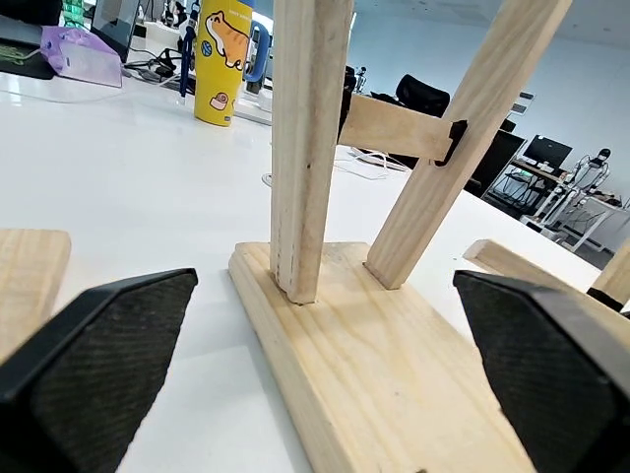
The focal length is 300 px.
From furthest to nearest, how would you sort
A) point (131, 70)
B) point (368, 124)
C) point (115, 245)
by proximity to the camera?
point (131, 70) > point (115, 245) > point (368, 124)

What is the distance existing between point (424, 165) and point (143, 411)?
21.8cm

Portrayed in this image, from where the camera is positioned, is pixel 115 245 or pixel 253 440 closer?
pixel 253 440

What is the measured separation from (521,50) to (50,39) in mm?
734

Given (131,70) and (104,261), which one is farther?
(131,70)

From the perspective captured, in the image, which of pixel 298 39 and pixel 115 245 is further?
pixel 115 245

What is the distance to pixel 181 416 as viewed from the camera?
13.1cm

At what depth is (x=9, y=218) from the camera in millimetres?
192

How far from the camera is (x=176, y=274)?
0.08 meters

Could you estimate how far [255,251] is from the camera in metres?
0.21

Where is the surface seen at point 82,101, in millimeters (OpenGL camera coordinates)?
(-346, 225, -430)

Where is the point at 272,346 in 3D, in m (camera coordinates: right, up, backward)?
(-0.027, -0.050, -0.166)

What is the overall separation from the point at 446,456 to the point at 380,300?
0.340 feet

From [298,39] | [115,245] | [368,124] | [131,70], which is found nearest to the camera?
[298,39]

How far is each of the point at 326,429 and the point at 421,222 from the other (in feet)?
0.50

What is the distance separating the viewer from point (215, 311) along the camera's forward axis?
187mm

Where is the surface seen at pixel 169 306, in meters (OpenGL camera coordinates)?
(-0.041, -0.013, -0.080)

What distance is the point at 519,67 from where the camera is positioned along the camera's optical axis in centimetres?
18.5

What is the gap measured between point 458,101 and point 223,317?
214 mm

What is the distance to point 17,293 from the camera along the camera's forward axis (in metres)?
0.13

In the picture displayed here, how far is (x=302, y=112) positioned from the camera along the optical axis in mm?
127

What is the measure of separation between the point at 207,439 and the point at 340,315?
94mm

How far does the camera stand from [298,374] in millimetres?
147
